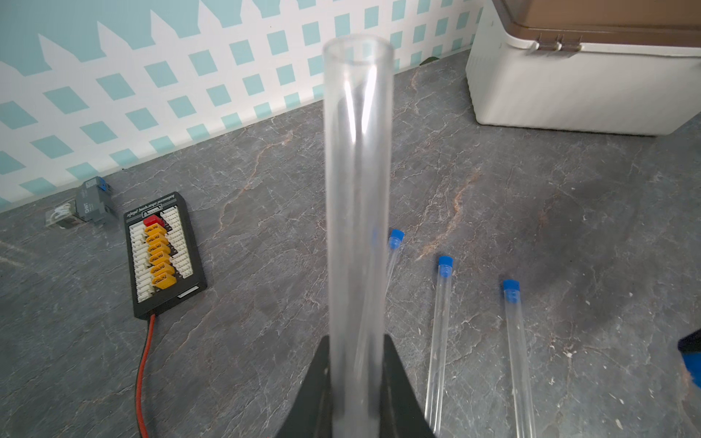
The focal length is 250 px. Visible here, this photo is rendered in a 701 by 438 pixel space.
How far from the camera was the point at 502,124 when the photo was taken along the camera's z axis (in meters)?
0.414

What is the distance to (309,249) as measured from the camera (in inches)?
12.21

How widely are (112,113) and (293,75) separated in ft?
0.933

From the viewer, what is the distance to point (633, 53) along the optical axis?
30.1 cm

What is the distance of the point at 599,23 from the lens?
0.295 m

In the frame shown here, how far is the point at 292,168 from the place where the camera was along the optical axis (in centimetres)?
38.2

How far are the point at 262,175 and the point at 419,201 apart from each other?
0.780ft

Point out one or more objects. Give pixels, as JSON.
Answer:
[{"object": "open tube", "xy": [359, 181]}]

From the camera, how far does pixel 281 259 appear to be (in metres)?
0.304

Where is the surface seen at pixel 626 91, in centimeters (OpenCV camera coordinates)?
(38.1, -15.8, 34.3)

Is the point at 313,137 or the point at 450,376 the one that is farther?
the point at 313,137

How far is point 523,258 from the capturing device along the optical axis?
300mm

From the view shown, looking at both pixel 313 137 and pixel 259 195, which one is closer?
pixel 259 195

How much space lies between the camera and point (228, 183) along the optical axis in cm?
36.8

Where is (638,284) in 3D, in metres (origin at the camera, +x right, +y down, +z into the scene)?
(0.325, 0.078, 0.281)

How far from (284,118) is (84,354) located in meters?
0.386

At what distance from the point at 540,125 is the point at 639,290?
0.255 m

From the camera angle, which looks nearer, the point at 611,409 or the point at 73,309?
the point at 611,409
